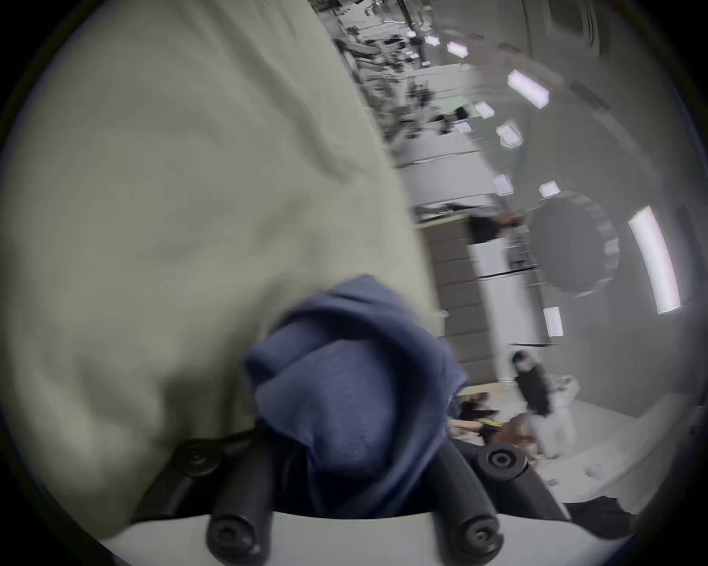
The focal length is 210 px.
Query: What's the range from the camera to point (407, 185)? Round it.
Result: 10 ft
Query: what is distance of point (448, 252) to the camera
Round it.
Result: 4 ft
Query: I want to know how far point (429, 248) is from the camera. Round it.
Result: 5 ft
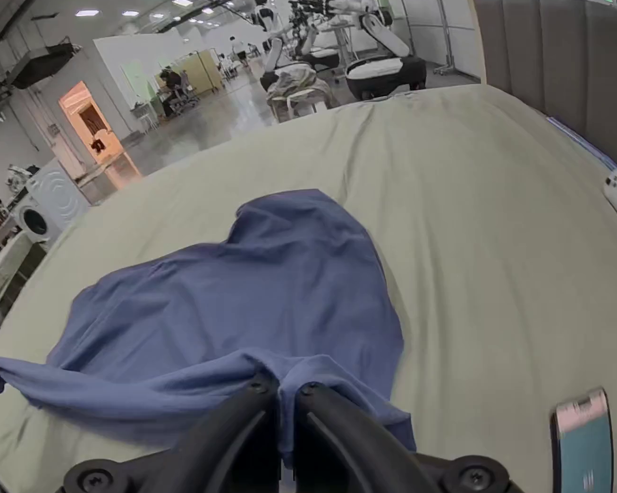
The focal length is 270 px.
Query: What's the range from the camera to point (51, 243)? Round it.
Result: 6 ft
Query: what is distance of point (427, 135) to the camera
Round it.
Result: 2 ft
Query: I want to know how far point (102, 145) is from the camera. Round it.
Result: 19 ft
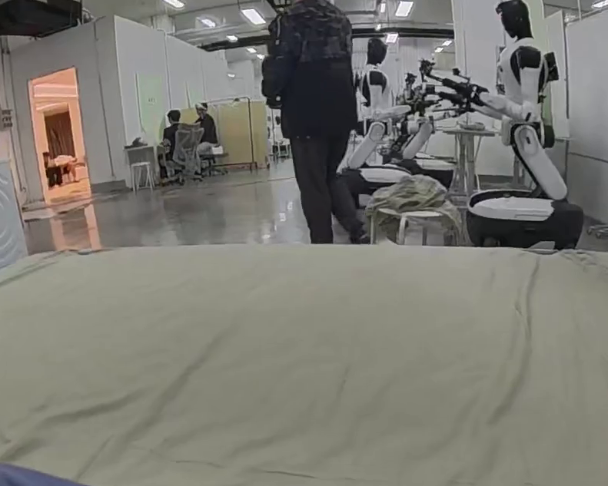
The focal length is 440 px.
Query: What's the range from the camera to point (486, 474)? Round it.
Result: 1 ft
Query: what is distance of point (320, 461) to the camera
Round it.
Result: 1 ft
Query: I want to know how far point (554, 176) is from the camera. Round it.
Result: 8 ft
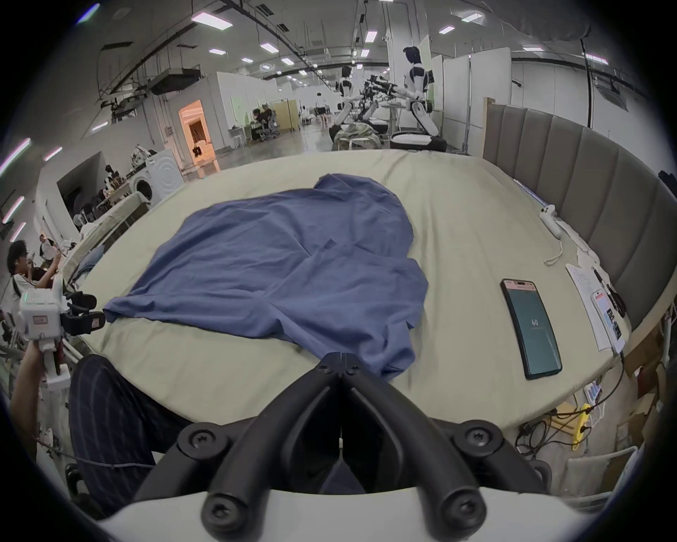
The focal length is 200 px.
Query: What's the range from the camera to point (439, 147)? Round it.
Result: 6 ft
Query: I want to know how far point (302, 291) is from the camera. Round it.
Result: 1 ft
